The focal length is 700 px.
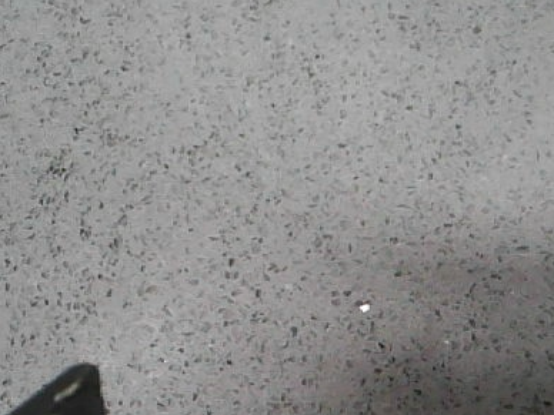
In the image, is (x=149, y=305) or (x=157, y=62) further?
(x=157, y=62)

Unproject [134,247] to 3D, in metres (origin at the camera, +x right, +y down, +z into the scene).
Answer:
(-0.050, 0.014, 0.257)

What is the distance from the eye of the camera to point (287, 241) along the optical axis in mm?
255

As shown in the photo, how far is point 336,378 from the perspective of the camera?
241 mm

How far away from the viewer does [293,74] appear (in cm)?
27.3

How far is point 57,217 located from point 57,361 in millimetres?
51

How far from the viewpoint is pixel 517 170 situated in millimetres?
260

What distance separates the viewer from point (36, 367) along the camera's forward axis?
0.808 ft

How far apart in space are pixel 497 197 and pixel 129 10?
160 millimetres

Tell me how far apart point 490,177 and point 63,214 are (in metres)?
0.157

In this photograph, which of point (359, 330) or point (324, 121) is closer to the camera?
point (359, 330)

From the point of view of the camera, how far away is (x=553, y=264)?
25.0cm

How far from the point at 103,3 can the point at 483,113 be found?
154mm

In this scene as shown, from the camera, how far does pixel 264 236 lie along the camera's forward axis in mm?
256

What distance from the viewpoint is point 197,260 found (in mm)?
254

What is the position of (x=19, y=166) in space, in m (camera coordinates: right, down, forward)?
(-0.093, -0.015, 0.267)

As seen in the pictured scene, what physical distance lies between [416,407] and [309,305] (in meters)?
0.051

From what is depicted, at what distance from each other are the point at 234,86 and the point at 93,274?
87mm

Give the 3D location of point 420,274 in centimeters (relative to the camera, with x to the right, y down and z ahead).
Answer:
(5.2, 2.4, 25.0)

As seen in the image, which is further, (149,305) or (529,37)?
(529,37)

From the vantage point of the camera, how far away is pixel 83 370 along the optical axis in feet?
0.356
